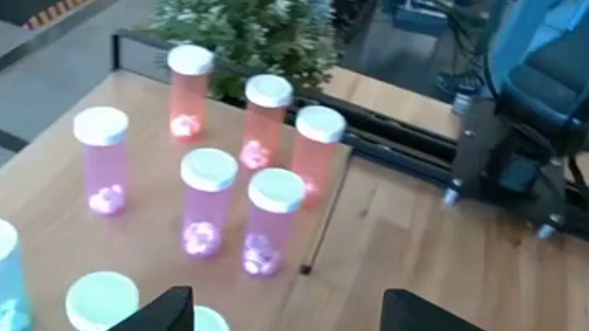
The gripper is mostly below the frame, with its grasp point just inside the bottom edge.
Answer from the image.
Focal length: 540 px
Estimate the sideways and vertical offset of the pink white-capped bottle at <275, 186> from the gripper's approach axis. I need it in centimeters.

Right 0.3 centimeters; down 2.0 centimeters

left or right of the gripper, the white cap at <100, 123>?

Left

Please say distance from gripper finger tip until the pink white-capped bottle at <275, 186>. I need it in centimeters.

16.4 centimeters

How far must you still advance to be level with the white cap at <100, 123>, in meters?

0.191 meters

